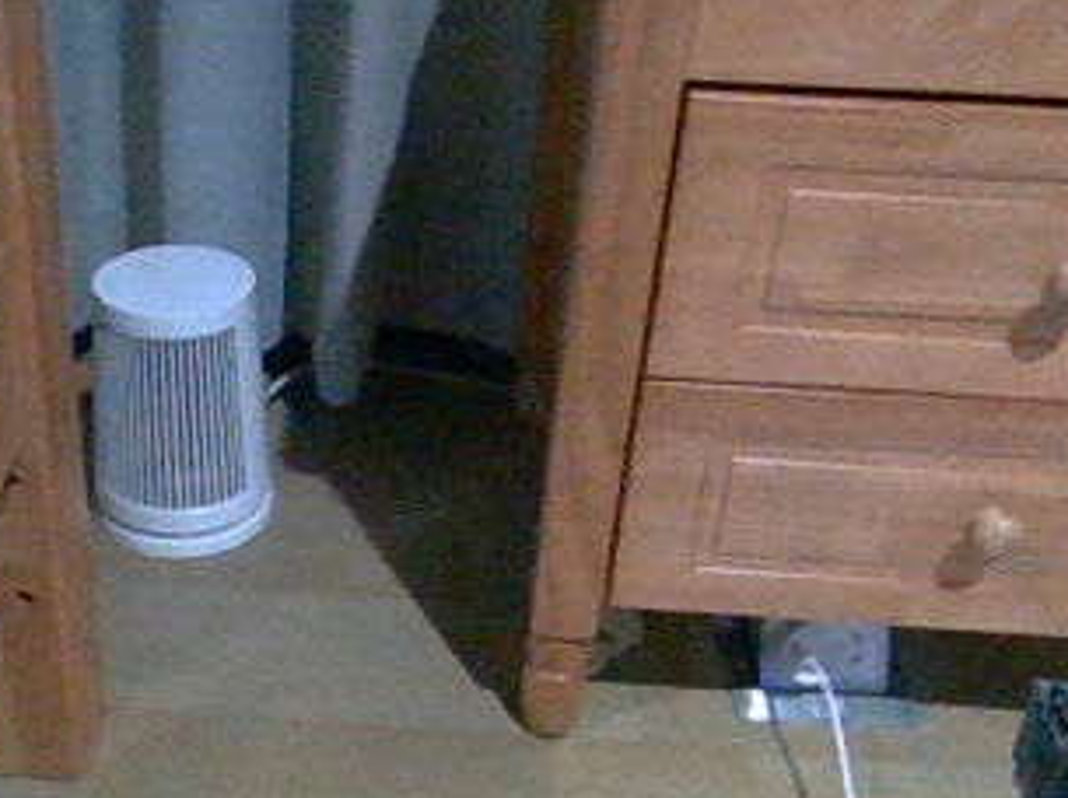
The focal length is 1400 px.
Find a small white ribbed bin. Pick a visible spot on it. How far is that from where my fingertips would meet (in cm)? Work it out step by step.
Where the fingertips would meet: pixel (460, 722), depth ≈ 10.2 cm
Small white ribbed bin: pixel (180, 453), depth ≈ 92.3 cm
Forward = object depth - fingertip depth = 92.3 - 10.2 = 82.1 cm
Right of the fingertips ≈ -11.3 cm
Down from the fingertips ≈ -0.5 cm
Total distance = √(forward² + right² + down²) = √(82.1² + (-11.3)² + (-0.5)²) = 82.9 cm
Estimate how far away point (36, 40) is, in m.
0.590
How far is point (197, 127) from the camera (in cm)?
96.5
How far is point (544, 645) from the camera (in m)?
0.796
